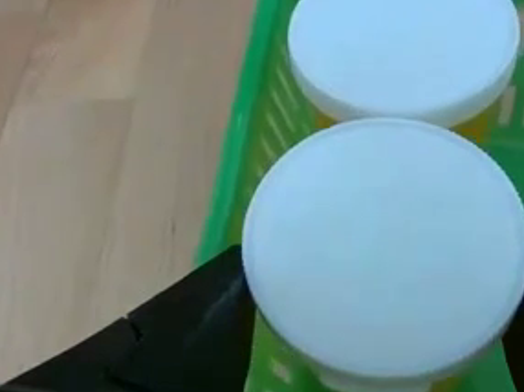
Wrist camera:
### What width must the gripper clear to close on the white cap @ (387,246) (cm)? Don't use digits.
four centimetres

